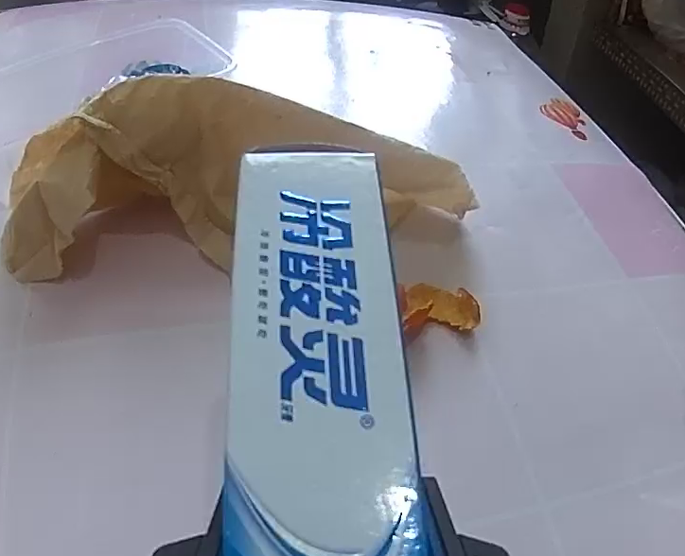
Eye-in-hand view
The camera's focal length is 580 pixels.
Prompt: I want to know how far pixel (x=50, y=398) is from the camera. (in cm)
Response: Around 20.7 centimetres.

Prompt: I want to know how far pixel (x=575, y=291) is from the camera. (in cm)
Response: Around 27.2 centimetres.

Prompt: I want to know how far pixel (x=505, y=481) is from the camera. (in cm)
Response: Around 19.8 centimetres.

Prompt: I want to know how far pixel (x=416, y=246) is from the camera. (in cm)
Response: Around 28.3 centimetres.

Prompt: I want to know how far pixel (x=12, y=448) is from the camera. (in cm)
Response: Around 19.0 centimetres.

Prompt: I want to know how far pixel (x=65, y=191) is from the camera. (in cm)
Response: Around 23.5 centimetres.

